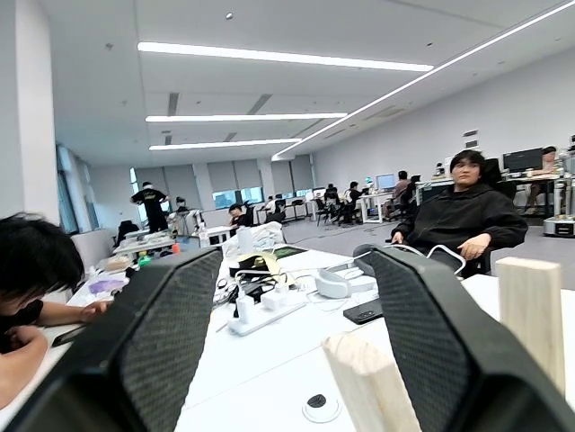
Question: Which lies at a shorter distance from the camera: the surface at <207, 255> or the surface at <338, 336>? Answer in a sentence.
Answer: Of the surface at <207, 255> and the surface at <338, 336>, the one in front from the camera's view is the surface at <207, 255>.

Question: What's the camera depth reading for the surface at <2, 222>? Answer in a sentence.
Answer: Along the camera's viewing axis, the surface at <2, 222> is 69.3 centimeters out.

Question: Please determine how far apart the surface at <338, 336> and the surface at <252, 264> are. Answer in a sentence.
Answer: distance from the surface at <338, 336> to the surface at <252, 264> is roughly 109.9 centimeters

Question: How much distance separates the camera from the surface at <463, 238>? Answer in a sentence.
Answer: Seen from the camera, the surface at <463, 238> lies at a depth of 150.4 centimeters.

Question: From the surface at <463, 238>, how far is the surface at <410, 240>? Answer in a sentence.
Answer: The segment joining the surface at <463, 238> and the surface at <410, 240> has a length of 28.6 centimeters.

